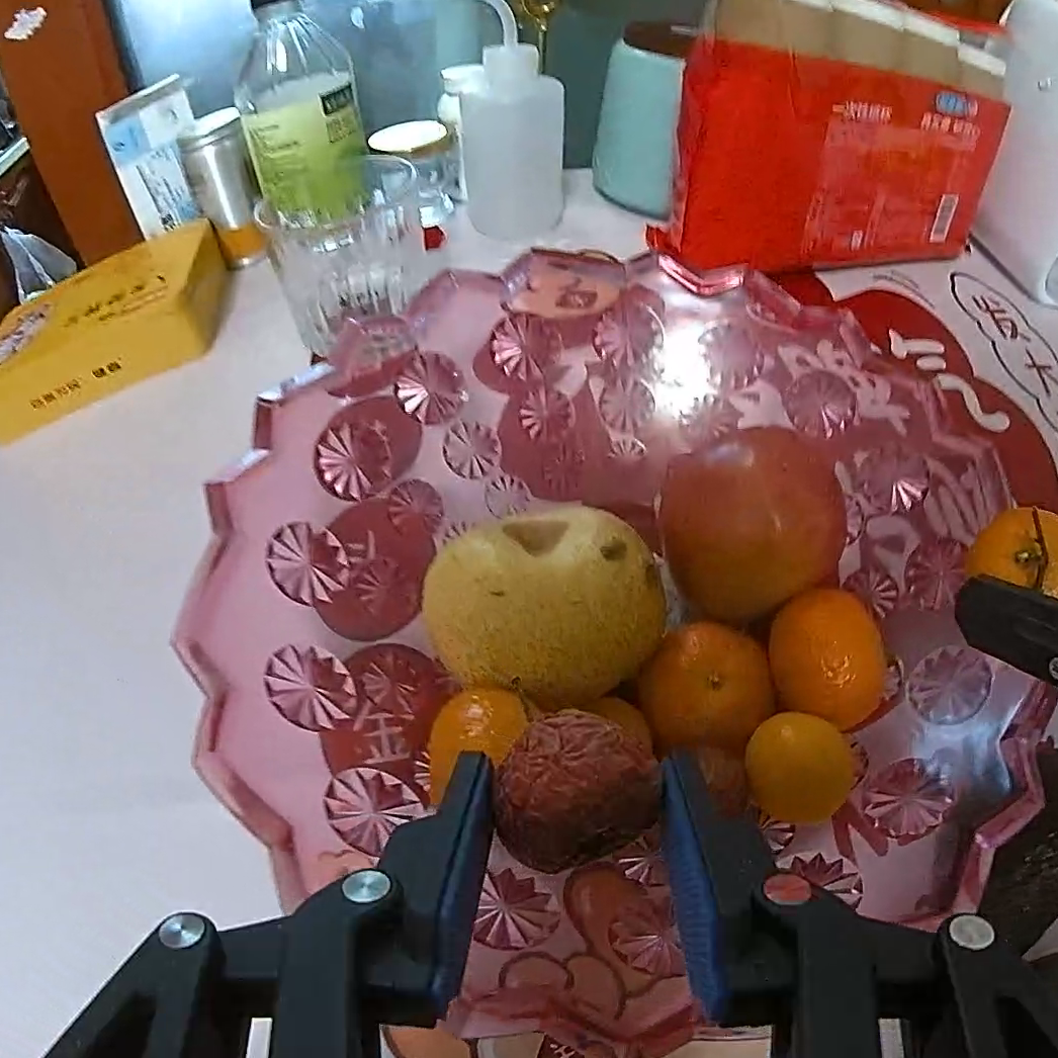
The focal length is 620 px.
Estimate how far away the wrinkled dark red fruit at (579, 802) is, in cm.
11.7
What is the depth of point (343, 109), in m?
0.25
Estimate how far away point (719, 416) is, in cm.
24.4
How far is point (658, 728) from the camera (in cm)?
18.4
